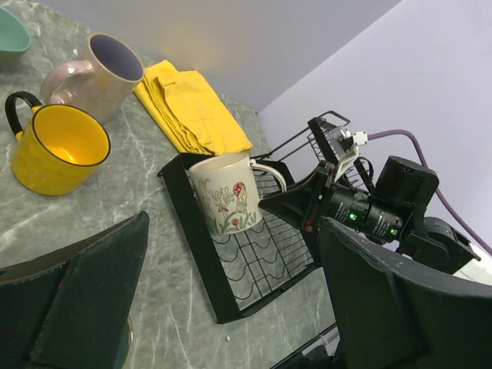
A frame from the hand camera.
[request] how much further does the gripper need to advance to be level with the yellow mug
[reply] Around 21.9 cm forward.
[request] Relative to the gripper, how far over to the left or right is the yellow mug?
[reply] Roughly 24.4 cm left for the yellow mug.
[request] Can you see if the handle at (x=31, y=100) is left of the fingertips?
[reply] Yes
[request] What advance is still needed to bring the fingertips level with the handle at (x=31, y=100)?
[reply] 21.2 cm or so.
